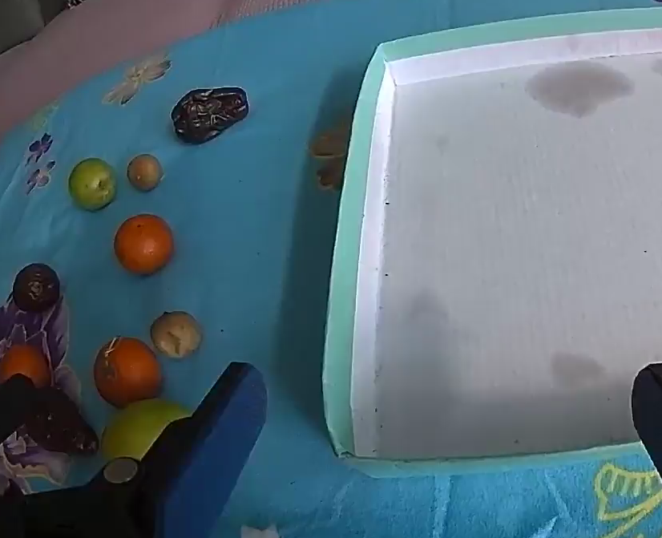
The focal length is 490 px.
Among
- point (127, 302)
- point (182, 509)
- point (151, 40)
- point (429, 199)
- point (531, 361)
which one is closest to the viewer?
point (182, 509)

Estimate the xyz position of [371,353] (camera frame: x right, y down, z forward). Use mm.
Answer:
(16, 34, 194)

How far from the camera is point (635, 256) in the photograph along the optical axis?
0.171 m

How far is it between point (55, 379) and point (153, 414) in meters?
0.120

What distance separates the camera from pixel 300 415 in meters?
0.196

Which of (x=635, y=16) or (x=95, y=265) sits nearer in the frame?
(x=635, y=16)

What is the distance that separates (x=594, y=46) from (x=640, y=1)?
0.290 ft

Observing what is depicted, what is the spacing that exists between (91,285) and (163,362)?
0.098m

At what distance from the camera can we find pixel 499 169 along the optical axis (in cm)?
22.1

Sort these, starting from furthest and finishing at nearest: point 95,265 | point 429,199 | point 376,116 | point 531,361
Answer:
point 95,265 > point 376,116 > point 429,199 > point 531,361

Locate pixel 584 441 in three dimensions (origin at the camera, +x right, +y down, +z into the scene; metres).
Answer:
(0.084, 0.062, 0.146)

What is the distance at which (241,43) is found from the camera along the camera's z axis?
0.401 m

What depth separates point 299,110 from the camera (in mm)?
315

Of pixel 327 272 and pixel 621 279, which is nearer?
pixel 621 279

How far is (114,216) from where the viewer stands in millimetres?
333

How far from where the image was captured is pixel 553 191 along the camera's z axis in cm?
20.3

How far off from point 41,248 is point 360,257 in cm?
28.8

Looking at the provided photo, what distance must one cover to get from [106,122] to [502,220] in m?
0.379

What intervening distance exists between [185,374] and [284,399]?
58 millimetres

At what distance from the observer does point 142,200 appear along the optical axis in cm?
32.9

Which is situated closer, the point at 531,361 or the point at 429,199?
the point at 531,361

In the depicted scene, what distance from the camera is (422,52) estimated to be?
0.263 m

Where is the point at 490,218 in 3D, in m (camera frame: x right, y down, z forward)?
(0.070, -0.022, 0.209)
